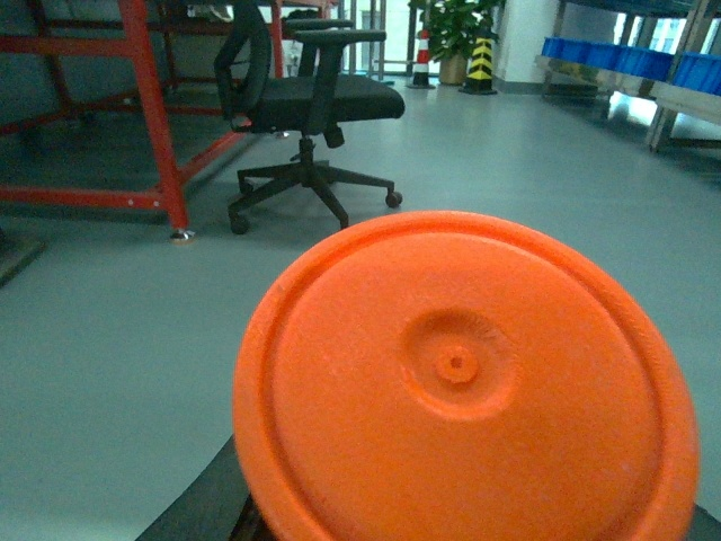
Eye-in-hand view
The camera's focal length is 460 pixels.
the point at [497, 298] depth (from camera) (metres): 0.07
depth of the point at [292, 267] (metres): 0.07
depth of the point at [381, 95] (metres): 1.37
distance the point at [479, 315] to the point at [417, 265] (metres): 0.01
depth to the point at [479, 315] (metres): 0.07
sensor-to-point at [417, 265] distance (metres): 0.07
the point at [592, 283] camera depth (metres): 0.07
